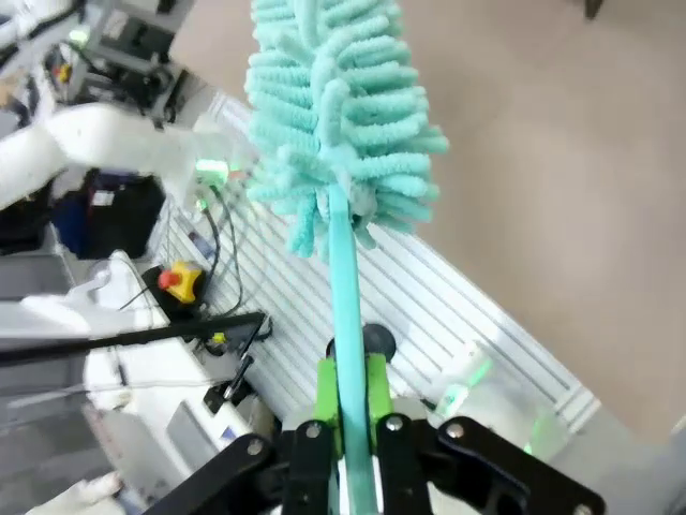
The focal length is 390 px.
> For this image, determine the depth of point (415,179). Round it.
6 inches
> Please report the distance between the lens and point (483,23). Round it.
16 inches
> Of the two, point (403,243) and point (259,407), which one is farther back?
point (259,407)
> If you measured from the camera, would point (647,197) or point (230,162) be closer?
point (647,197)
